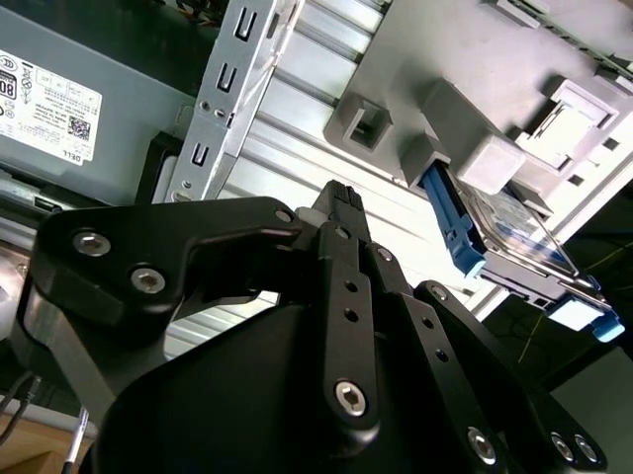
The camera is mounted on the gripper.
In this image, the depth of pixel [403, 302] is roughly 99 mm.
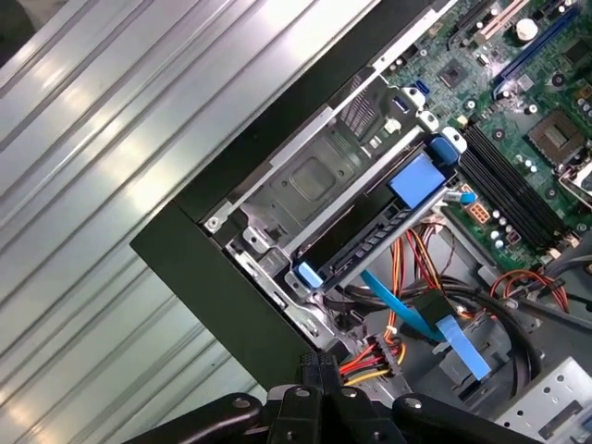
In this image, the depth of pixel [556, 291] is roughly 316 mm.
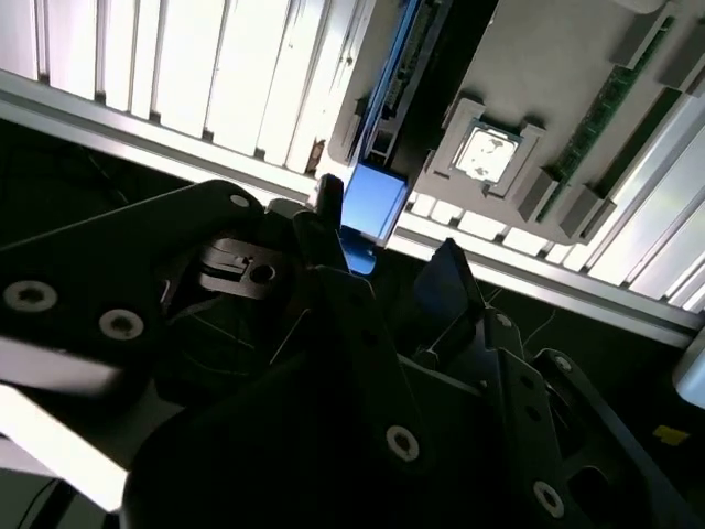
In this image, the depth of the disk at [372, 204] is roughly 169 mm.
